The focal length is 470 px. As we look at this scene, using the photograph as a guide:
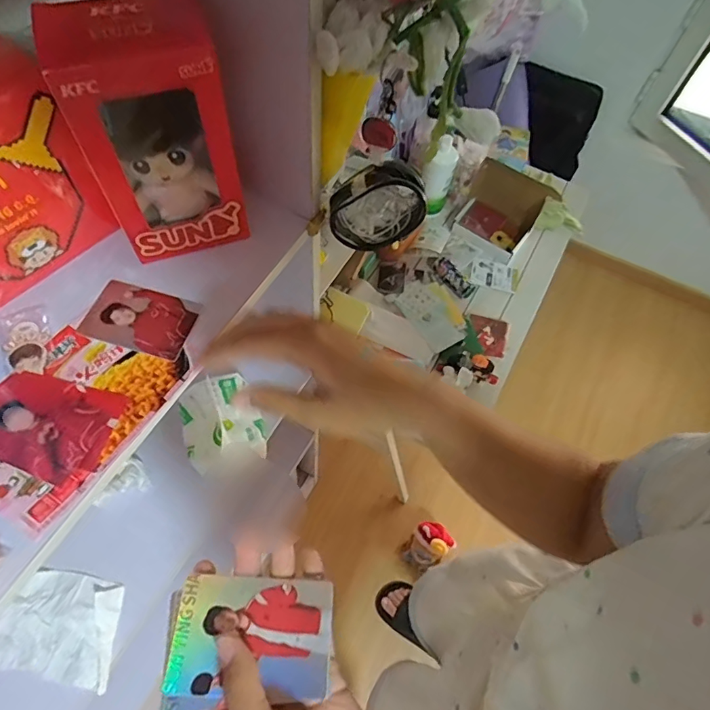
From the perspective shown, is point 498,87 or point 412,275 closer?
point 412,275

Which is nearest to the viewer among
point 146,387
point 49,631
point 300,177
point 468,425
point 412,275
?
point 468,425

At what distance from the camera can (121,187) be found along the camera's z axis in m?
0.361

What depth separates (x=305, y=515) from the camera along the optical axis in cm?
142.1

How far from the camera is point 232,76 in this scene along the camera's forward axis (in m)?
0.386

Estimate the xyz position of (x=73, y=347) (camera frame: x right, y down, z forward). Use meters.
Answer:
(-0.233, -0.006, 0.391)

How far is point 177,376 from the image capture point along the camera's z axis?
385 mm

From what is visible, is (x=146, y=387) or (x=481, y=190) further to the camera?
(x=481, y=190)

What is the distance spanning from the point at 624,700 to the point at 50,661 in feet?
1.968

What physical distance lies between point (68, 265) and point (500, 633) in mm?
516

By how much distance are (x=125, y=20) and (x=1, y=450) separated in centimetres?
30.8

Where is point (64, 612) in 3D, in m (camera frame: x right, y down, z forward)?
(-0.351, 0.310, 0.575)

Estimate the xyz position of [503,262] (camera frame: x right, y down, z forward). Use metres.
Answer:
(0.313, -0.196, 0.997)

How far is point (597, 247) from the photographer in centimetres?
170.8

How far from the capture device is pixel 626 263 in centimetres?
171.4

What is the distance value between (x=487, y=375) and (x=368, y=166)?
54.0 centimetres

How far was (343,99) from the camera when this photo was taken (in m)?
0.367

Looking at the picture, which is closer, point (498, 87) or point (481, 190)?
point (481, 190)

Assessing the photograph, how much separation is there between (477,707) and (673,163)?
154.6 centimetres

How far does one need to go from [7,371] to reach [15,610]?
1.232 ft

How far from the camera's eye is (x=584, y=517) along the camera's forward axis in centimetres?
40.8

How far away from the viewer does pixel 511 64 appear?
4.387 feet

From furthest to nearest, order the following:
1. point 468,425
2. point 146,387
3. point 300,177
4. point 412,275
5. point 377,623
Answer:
1. point 377,623
2. point 412,275
3. point 300,177
4. point 146,387
5. point 468,425
